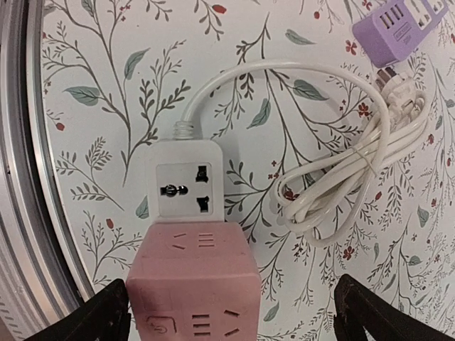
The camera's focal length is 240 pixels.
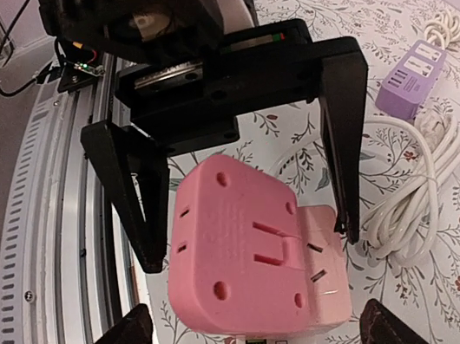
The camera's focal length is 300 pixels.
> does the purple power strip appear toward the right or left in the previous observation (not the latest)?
right
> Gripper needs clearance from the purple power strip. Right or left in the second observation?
left
